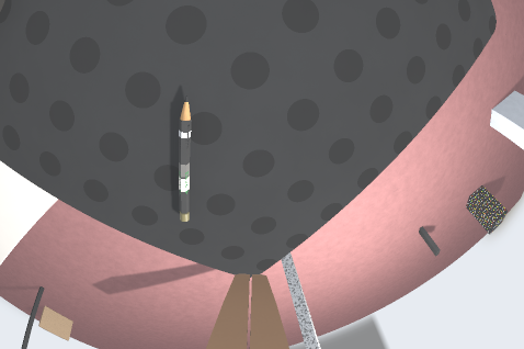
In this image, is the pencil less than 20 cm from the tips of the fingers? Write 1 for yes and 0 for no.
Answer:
1
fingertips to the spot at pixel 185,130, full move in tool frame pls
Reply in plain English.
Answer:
4.3 cm left, 5.1 cm up and 7.2 cm forward from the fingertips.
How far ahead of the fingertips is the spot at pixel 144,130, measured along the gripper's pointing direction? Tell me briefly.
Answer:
About 7.4 cm along the axis.
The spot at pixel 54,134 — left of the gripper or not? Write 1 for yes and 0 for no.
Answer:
1
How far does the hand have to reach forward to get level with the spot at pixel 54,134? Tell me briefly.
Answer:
Looks like 5.9 cm.
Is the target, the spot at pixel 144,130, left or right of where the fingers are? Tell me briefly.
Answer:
Left!
